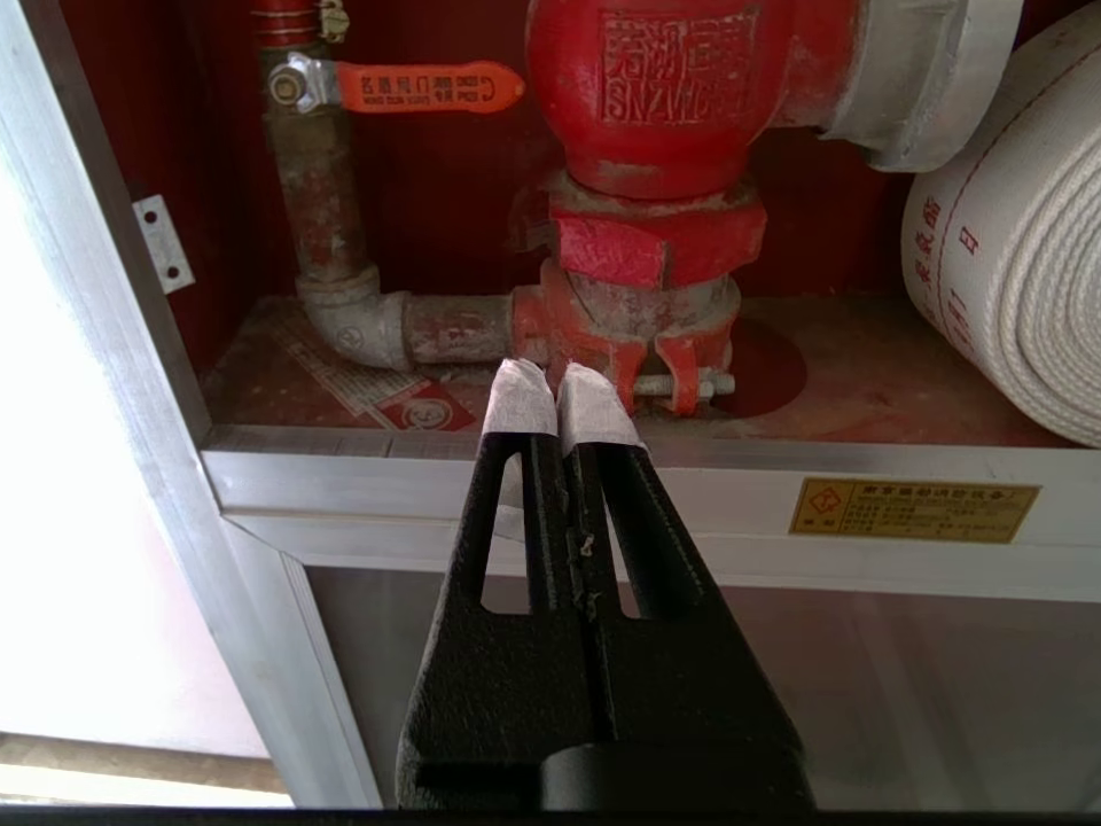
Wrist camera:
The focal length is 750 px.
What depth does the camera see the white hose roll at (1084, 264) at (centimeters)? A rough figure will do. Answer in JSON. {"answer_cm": 28}
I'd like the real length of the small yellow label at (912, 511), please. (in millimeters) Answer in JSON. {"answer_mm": 93}
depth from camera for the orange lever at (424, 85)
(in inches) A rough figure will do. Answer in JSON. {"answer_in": 11}
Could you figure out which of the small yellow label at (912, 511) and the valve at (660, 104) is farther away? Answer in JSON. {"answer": "small yellow label"}
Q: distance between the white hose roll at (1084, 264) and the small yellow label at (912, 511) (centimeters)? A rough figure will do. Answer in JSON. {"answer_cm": 11}
